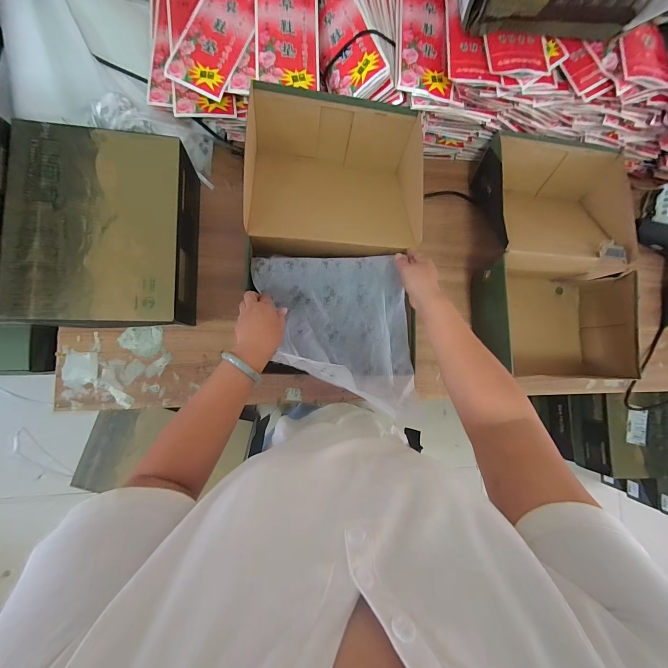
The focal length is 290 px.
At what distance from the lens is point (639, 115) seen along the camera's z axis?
0.614 metres

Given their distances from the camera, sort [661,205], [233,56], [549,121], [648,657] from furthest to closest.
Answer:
[661,205]
[549,121]
[233,56]
[648,657]

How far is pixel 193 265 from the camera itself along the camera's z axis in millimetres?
601

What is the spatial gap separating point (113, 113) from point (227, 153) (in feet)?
0.671

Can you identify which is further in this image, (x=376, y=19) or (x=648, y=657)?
(x=376, y=19)

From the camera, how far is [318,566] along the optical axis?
0.183 meters

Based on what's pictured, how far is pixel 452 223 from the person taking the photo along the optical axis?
0.754 m

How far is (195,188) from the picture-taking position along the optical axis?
1.964 feet

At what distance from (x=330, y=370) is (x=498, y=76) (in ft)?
2.028

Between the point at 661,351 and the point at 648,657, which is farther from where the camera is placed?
the point at 661,351

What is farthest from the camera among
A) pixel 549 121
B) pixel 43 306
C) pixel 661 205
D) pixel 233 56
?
pixel 661 205

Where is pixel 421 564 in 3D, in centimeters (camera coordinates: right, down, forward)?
(5.6, 14.8, 18.8)

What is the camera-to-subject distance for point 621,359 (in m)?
0.660

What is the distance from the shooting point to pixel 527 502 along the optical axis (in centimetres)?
26.8

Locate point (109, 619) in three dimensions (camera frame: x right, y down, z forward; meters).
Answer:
(-0.125, 0.158, 0.162)

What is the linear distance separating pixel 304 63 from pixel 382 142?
20.5 centimetres

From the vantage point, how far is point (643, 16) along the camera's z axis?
0.502 m

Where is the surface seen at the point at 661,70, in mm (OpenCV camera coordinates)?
(629, -505, 561)

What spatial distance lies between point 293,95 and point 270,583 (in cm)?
71.4

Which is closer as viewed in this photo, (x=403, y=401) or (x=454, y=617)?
(x=454, y=617)

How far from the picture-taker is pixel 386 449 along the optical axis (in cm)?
29.1

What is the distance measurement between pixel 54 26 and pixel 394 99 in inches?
26.11

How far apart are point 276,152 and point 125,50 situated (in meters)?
0.349
